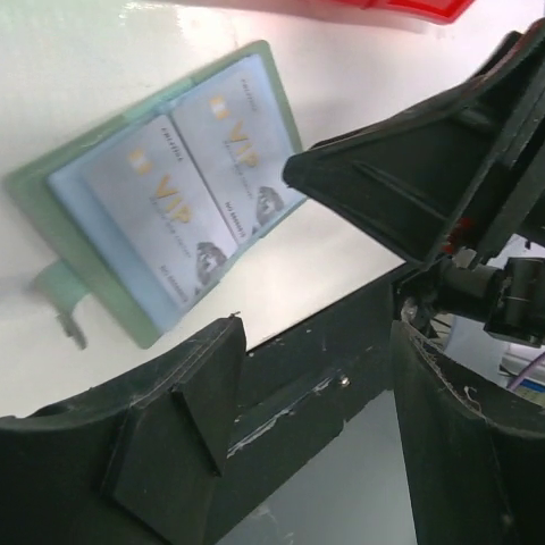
The lateral offset of the holder at (65, 227) from the gripper fingertips is 11.6cm to the left.
Along the tool axis, the holder at (65, 227) sits beyond the tool tip by 5.9cm.
